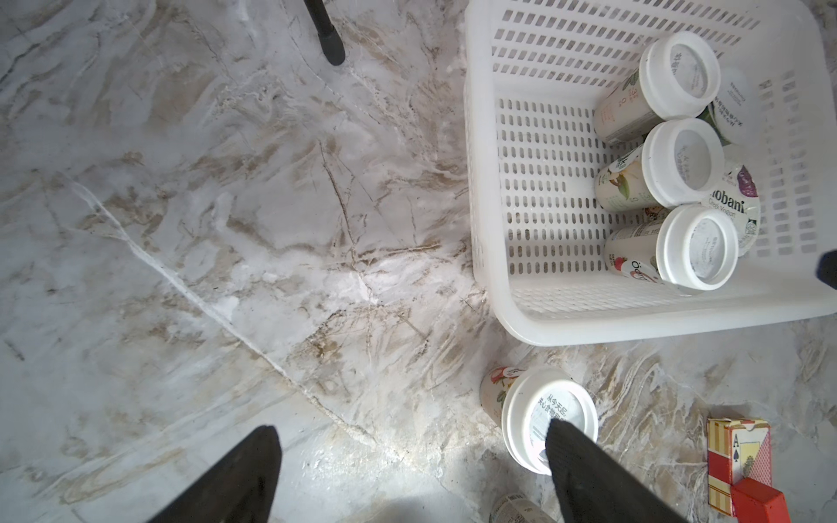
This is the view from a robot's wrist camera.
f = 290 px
**Question:** Calculate the tool-frame translation, excluding approach, that aligns the gripper with the basket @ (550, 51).
(A) 122 mm to the left; 133 mm up
(B) 122 mm to the right; 133 mm up
(C) 122 mm to the right; 133 mm down
(D) 122 mm to the left; 133 mm down
**Answer:** B

**Question:** I'm trying to aim at the white yogurt cup @ (669, 89) — tell me the sideways and up/down shift.
(A) 207 mm to the left; 103 mm up
(B) 207 mm to the left; 103 mm down
(C) 207 mm to the right; 103 mm up
(D) 207 mm to the right; 103 mm down
**Answer:** C

**Question:** Which way is the Chobani cup @ (524, 396), left or right of the gripper jaws?
(A) left
(B) right
**Answer:** B

**Question:** What is the remaining forward travel for the fingers to reach the basket?
(A) 179 mm
(B) 255 mm
(C) 88 mm
(D) 126 mm
**Answer:** B

**Question:** How far is the white yogurt cup @ (669, 89) beyond where the jaws currently end, along the gripper axis?
(A) 211 mm
(B) 306 mm
**Answer:** A

